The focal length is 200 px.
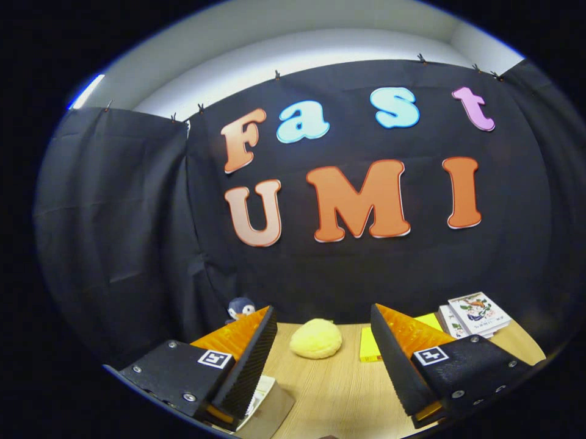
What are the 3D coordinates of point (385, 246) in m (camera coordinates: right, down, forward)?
(0.326, 0.110, 0.650)

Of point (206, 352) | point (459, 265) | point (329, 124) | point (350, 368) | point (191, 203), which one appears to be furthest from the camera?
point (191, 203)

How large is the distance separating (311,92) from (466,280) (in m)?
1.12

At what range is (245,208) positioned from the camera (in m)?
0.90

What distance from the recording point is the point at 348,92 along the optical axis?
668 millimetres

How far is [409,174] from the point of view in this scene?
1.969 ft

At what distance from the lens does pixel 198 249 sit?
1.03 meters

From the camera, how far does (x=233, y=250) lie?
0.96 meters

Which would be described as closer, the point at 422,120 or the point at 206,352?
the point at 206,352

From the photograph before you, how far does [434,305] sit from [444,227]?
0.36 meters

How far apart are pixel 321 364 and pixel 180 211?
105.5 centimetres

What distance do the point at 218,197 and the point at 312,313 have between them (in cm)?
78.0

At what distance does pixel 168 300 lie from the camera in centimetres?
81.9

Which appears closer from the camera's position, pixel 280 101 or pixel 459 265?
pixel 459 265

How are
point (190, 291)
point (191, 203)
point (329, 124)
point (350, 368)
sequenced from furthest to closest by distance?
1. point (191, 203)
2. point (190, 291)
3. point (329, 124)
4. point (350, 368)

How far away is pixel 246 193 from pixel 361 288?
2.206ft

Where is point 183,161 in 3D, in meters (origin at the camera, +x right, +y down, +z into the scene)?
(-0.701, -0.414, 1.081)

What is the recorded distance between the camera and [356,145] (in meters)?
0.68

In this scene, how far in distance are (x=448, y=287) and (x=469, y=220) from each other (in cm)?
30.5

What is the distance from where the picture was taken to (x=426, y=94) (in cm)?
53.1

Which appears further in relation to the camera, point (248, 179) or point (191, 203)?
point (191, 203)

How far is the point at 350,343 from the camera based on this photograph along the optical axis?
20.64 inches

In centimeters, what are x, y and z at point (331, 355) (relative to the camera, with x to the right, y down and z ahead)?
(10.1, 49.2, 48.3)
